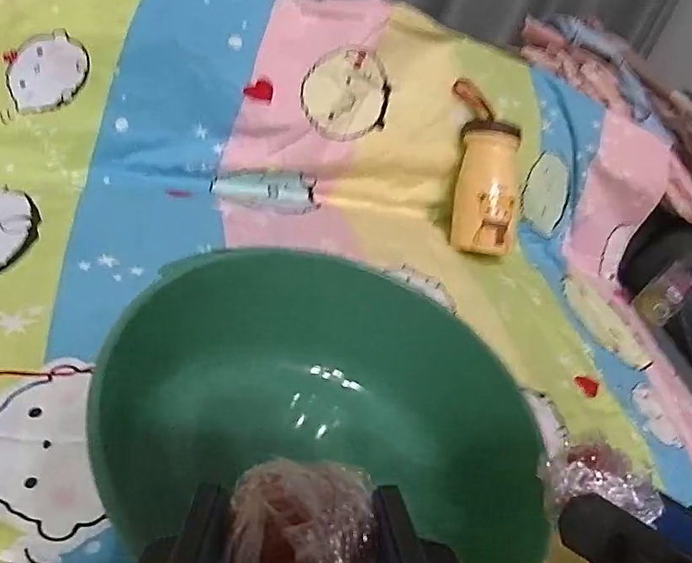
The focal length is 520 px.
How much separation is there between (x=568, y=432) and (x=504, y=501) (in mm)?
172

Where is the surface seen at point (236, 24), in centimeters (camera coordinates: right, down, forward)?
(-9.6, -24.5, 43.5)

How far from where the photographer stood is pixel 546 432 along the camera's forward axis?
0.354 meters

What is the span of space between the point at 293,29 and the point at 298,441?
1.260 ft

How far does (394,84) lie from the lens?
502mm

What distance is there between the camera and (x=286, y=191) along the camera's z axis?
1.684 feet

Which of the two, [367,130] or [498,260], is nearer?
[367,130]

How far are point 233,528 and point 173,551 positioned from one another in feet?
0.047

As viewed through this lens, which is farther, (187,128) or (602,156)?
(602,156)

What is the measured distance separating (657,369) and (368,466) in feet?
1.555

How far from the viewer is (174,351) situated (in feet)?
0.800

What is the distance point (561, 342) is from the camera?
18.77 inches

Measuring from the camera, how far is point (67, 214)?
35.7 cm

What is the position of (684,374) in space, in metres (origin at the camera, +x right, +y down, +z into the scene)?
(0.498, 0.111, 0.629)

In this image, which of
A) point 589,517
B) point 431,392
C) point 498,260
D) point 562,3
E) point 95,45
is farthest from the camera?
point 562,3

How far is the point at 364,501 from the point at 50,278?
11.25 inches

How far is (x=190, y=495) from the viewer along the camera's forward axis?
0.218 m

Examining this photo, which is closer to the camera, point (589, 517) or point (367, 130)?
point (589, 517)

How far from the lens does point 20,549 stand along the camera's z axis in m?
0.169

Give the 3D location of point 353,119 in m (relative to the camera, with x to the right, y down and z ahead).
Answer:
(0.009, -0.158, 0.484)

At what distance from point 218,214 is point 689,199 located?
0.624m

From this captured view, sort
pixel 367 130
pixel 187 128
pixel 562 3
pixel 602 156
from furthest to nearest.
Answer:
1. pixel 562 3
2. pixel 602 156
3. pixel 367 130
4. pixel 187 128

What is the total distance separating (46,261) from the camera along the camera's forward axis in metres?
0.310
